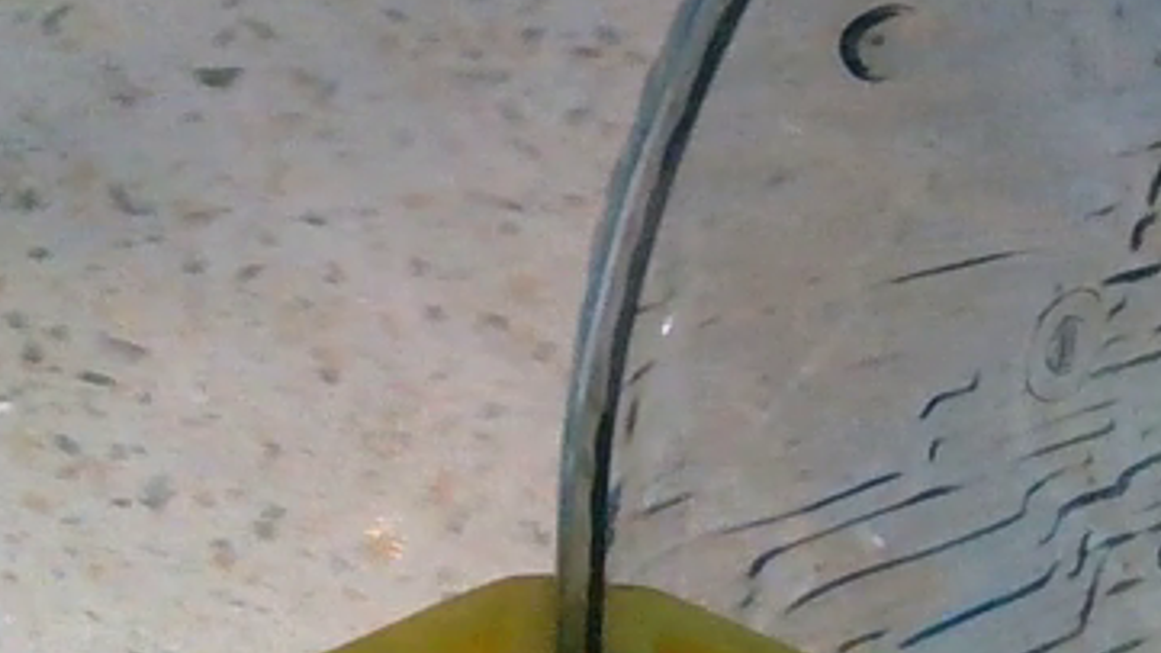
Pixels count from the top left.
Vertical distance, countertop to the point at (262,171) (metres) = 0.000
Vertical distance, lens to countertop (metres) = 0.131
